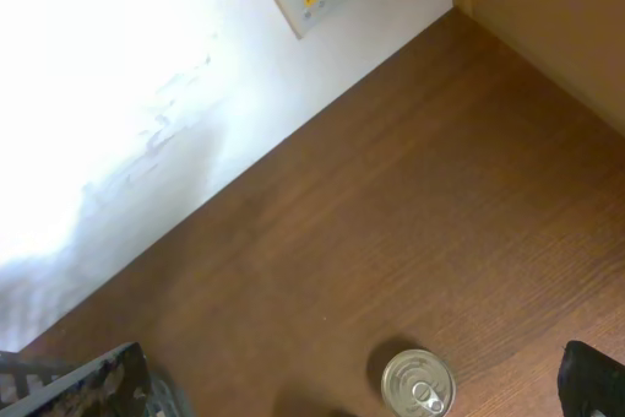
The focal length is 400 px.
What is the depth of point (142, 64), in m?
0.40
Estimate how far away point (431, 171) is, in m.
0.52
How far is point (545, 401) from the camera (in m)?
0.40
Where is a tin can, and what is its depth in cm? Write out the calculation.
Position in the image: (418, 384)
Opposite edges: (391, 360), (445, 414)
Size in the image = sqrt((445 - 391)^2 + (414 - 360)^2) = 76 px
True size: about 7.5 cm
Distance from the camera = focal length * true size / size in the image = 400 * 7.5 / 76 = 39.5 cm
